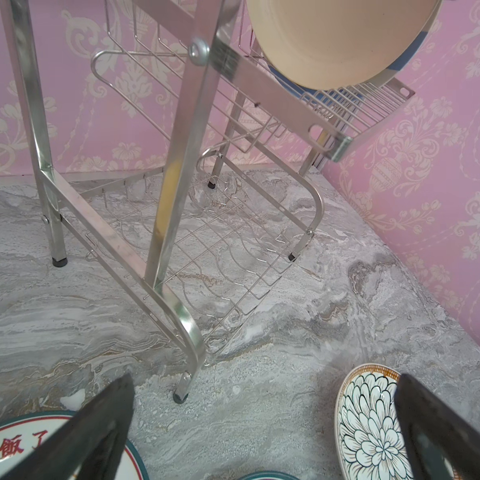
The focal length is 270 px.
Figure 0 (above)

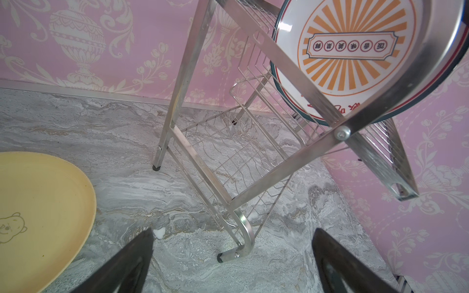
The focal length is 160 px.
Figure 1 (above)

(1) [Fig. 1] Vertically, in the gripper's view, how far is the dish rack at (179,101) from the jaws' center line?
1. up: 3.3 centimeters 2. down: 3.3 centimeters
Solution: 1.
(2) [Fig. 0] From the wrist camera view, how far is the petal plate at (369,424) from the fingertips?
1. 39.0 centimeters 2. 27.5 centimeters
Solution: 1.
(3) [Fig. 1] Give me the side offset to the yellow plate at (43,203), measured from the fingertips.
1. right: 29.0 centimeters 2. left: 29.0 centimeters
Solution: 2.
